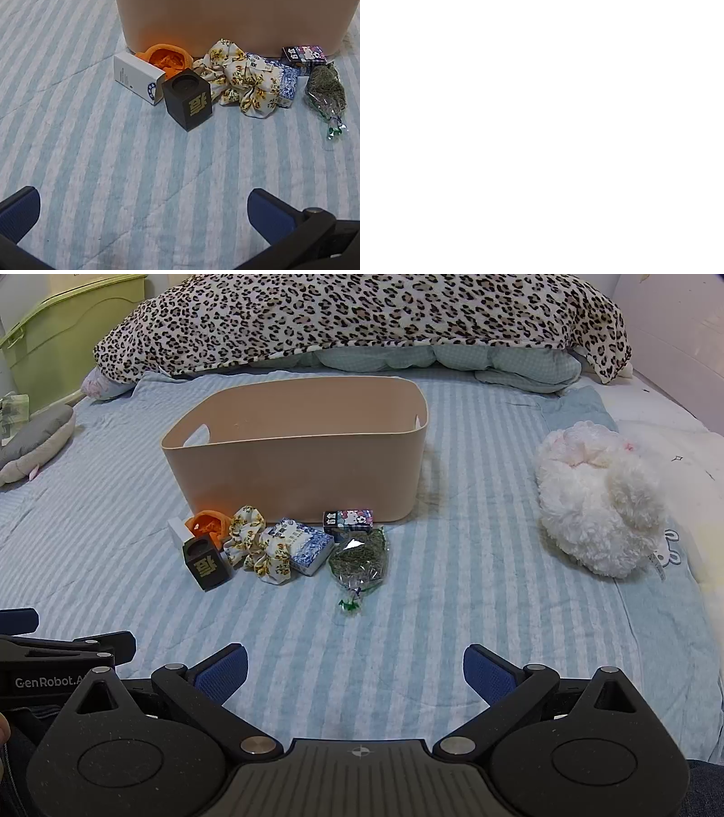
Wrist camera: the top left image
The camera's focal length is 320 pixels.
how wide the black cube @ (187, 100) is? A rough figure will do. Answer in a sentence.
A gripper closing on the black cube @ (187, 100) needs an opening of about 48 mm.
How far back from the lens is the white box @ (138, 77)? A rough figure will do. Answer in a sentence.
The camera sees the white box @ (138, 77) at a depth of 314 mm.
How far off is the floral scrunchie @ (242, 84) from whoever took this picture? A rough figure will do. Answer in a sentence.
From the lens, the floral scrunchie @ (242, 84) is about 287 mm away.
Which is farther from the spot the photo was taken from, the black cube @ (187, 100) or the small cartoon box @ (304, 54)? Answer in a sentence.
Ranking the black cube @ (187, 100) and the small cartoon box @ (304, 54) by depth, the farther comes out as the small cartoon box.
